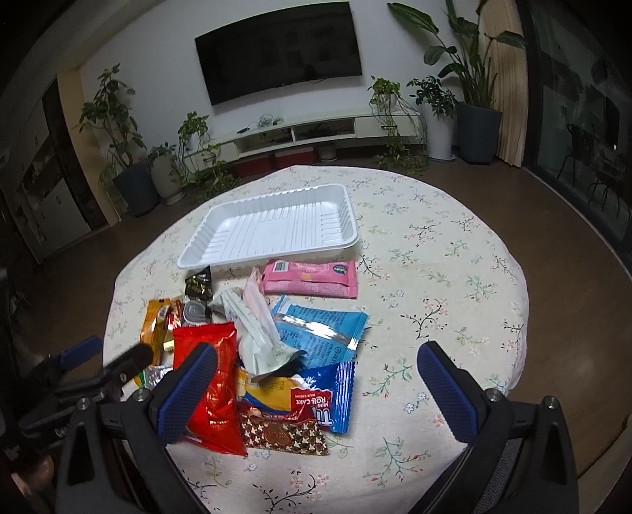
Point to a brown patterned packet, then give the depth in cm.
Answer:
(281, 435), 16.2 cm

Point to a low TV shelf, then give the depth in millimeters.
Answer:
(296, 134), 1780 millimeters

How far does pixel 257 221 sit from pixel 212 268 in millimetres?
144

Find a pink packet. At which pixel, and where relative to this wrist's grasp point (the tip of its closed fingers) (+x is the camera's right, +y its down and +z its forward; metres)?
[312, 276], offset (-0.006, -0.034, 0.155)

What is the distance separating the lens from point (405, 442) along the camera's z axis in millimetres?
152

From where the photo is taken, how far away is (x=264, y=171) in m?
2.01

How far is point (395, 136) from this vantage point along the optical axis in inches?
63.16

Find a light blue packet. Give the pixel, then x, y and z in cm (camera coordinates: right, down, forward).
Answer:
(316, 328), at (0.0, 4.9, 22.0)

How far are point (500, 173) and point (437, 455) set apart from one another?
2293 millimetres

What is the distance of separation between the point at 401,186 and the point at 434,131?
1667 millimetres

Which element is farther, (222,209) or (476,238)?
(222,209)

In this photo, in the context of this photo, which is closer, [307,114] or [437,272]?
[437,272]

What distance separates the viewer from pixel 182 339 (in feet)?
0.67

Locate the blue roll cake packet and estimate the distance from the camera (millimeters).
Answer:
(328,395), 173 millimeters

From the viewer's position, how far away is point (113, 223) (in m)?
2.14

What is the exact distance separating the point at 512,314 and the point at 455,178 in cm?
170.4

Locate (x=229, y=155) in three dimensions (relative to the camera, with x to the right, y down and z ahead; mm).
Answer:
(-742, -1014, 1780)

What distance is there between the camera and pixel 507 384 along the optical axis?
163 mm

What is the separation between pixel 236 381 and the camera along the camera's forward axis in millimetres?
189

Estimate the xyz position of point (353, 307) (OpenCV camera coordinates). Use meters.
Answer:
(0.041, 0.036, 0.269)

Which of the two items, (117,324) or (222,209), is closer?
(117,324)

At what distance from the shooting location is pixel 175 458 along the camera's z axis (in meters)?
0.15
